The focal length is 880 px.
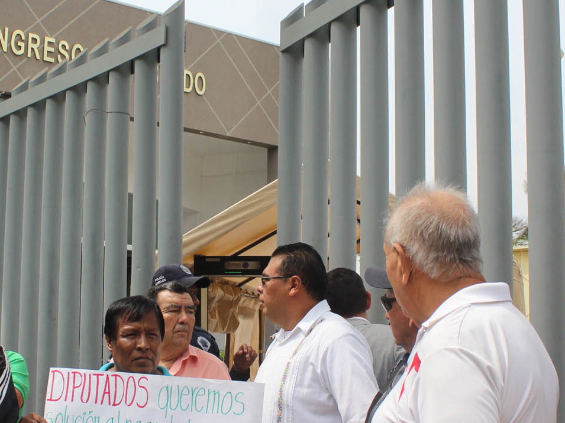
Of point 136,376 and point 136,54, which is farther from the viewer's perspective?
point 136,54

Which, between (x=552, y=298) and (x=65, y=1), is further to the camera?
(x=65, y=1)

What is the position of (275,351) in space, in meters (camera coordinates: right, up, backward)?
(-0.03, -0.57, -3.60)

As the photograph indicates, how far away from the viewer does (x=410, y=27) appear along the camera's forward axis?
4.04 meters

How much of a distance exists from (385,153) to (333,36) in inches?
26.7

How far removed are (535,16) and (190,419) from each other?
2.06 meters

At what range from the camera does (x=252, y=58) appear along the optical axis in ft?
109

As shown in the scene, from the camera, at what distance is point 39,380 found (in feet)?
18.4

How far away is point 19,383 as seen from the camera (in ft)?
12.3

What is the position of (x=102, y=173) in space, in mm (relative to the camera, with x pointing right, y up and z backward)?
(-1145, 238, -5539)

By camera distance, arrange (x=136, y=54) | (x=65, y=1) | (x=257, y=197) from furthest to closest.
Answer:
1. (x=65, y=1)
2. (x=257, y=197)
3. (x=136, y=54)

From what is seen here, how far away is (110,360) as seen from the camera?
386 centimetres

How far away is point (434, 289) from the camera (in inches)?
87.0

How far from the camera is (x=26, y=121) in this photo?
6.15 metres

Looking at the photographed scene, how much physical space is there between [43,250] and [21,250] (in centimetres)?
44

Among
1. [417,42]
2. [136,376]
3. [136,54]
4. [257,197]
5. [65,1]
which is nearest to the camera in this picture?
[136,376]

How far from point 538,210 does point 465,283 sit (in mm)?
1358

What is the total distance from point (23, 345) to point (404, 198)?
412 centimetres

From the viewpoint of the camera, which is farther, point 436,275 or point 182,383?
point 182,383

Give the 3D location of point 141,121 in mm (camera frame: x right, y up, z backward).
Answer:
(-853, 542, -5304)

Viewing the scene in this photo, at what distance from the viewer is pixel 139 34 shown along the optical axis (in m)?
5.28

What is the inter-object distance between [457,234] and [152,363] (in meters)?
1.63

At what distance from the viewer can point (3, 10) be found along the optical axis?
28788 mm
